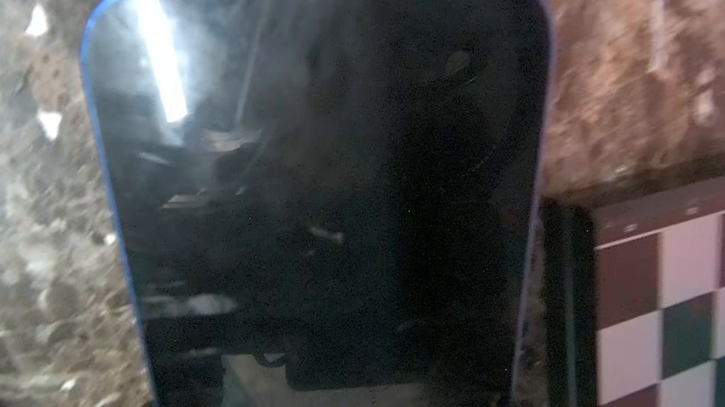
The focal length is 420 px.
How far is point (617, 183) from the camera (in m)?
0.19
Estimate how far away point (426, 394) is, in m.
0.08
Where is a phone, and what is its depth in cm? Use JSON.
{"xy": [318, 116], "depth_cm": 6.4}
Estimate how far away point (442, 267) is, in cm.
7.3
